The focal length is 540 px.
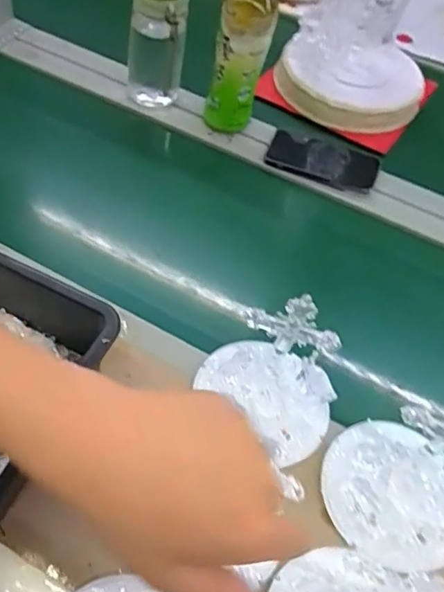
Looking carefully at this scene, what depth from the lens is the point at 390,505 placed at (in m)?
0.49

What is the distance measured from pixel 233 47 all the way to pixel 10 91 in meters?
0.32

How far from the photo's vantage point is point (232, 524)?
9.39 inches

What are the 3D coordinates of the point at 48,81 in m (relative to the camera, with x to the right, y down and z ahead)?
(-0.260, -0.313, 0.781)

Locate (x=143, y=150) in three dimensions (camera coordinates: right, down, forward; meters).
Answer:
(-0.115, -0.198, 0.750)

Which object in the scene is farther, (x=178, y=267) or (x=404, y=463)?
(x=178, y=267)

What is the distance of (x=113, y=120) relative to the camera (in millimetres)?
749

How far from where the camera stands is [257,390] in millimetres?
524

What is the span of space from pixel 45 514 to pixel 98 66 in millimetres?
674

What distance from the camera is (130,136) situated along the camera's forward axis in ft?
2.45

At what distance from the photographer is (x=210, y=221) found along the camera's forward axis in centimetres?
78.8

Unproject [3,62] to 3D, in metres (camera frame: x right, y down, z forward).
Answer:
(-0.340, -0.357, 0.808)

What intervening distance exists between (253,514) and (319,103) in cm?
67.0

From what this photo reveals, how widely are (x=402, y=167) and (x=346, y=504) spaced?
1.632ft

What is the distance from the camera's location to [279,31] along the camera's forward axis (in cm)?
89.3

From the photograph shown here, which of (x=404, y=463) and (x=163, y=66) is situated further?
(x=163, y=66)

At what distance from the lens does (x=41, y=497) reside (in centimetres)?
43.5

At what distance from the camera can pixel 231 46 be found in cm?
67.3

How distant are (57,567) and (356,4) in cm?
82.1

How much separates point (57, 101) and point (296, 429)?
21.70 inches
